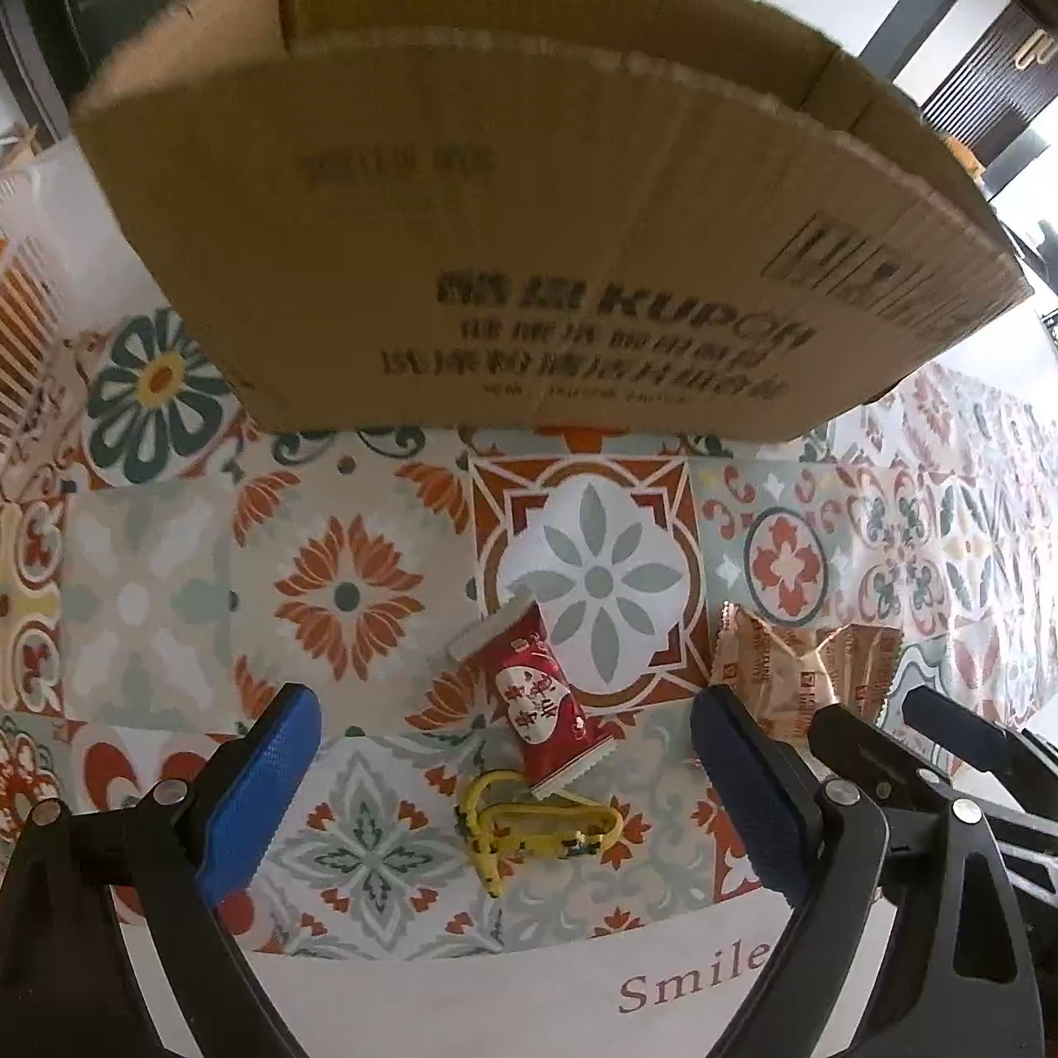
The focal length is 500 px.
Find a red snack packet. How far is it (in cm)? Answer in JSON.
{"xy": [562, 740], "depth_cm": 15.5}
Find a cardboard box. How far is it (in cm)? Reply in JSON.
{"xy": [640, 215], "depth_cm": 7.7}
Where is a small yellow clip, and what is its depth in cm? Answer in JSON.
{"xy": [599, 824], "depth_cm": 15.6}
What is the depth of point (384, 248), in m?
0.086
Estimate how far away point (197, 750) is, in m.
0.153
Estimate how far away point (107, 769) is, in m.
0.144
